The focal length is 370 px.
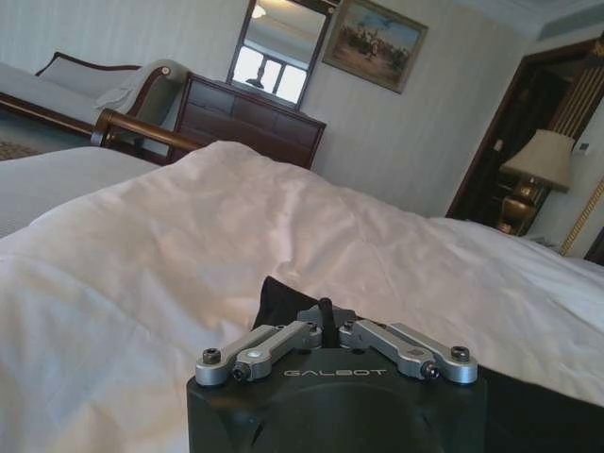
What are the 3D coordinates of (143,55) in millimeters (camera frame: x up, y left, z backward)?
(1541, 1398, -3223)

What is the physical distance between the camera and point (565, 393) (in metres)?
0.51

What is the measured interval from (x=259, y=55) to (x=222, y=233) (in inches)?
123.51

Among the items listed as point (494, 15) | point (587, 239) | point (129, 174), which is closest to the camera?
point (129, 174)

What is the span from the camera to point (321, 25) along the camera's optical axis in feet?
10.63

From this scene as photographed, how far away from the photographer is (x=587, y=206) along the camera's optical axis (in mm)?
2270

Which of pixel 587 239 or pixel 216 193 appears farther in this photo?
pixel 587 239

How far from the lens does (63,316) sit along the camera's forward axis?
0.25 m

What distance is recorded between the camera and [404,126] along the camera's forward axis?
11.765ft

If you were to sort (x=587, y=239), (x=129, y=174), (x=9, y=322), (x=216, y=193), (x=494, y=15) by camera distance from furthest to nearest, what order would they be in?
(x=494, y=15) → (x=587, y=239) → (x=129, y=174) → (x=216, y=193) → (x=9, y=322)

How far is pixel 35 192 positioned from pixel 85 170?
0.993 feet

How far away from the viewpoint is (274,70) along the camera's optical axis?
3.33 meters

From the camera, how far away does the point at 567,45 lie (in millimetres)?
2919

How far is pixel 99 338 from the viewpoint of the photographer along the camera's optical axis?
26.2 cm

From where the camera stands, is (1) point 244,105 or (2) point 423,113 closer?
(1) point 244,105

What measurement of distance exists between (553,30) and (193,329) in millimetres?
4011

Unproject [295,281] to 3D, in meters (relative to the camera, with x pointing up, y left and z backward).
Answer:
(-0.066, 0.011, -0.493)

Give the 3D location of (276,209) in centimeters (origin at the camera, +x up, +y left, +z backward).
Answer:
(4.6, 5.9, -78.5)

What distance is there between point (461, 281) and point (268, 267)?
49.8 centimetres

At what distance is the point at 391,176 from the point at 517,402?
345.9 cm

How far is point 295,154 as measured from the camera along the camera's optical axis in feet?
10.19

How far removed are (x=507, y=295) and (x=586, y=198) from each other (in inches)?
77.20

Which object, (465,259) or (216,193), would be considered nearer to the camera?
(216,193)
